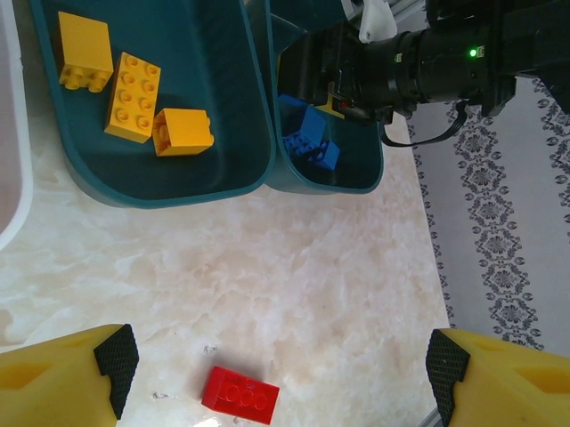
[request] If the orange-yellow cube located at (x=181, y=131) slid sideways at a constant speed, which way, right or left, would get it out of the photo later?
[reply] right
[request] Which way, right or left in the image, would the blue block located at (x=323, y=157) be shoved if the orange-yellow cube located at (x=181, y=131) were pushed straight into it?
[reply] right
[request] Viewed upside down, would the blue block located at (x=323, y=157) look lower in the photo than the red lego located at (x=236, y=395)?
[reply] yes
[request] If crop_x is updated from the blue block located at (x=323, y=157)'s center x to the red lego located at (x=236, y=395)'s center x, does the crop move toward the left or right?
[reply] left
